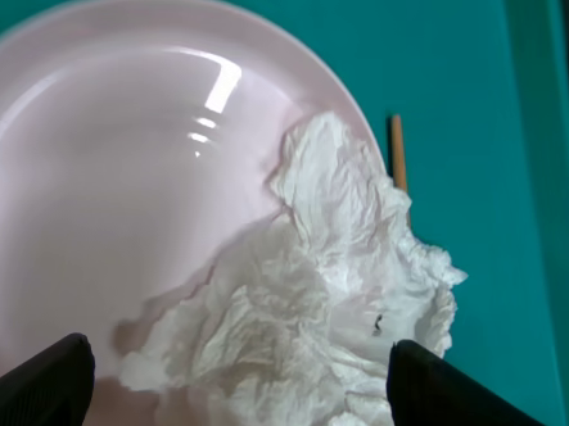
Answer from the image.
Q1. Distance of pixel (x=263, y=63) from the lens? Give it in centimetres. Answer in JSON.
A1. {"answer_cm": 17.4}

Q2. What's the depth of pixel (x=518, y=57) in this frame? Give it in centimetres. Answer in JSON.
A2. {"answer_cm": 21.5}

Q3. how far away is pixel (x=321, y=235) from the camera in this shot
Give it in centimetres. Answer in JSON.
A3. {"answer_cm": 18.7}

